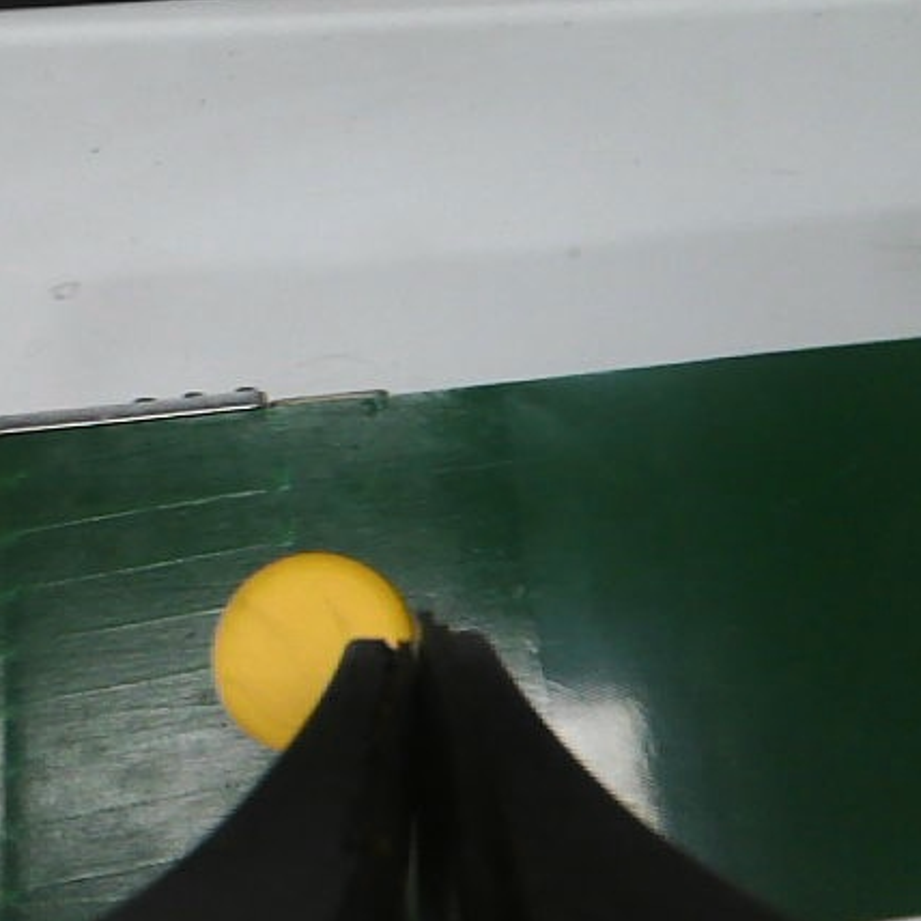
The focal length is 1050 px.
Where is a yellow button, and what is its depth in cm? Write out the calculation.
Pixel: (287, 625)
Endpoints: (224, 700), (374, 571)
Apparent size = sqrt((374 - 224)^2 + (700 - 571)^2) = 198 px
Physical size ≈ 3.6 cm
Depth = focal length * physical size / apparent size = 1050 * 3.6 / 198 = 19.1 cm
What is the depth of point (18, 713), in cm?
26.8
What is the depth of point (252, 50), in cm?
40.5
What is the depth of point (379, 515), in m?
0.283
